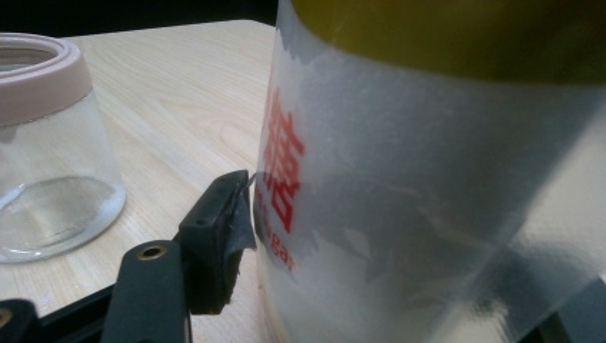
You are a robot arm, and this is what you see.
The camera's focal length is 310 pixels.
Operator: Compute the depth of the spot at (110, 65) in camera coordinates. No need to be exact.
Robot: 391 mm
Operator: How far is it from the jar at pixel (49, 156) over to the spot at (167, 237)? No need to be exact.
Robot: 70 mm
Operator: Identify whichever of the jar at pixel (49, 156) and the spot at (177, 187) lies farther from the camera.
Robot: the spot at (177, 187)
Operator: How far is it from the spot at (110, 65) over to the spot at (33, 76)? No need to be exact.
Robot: 317 mm
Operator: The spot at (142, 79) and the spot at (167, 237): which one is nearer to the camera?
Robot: the spot at (167, 237)
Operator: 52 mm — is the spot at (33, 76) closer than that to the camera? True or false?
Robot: false
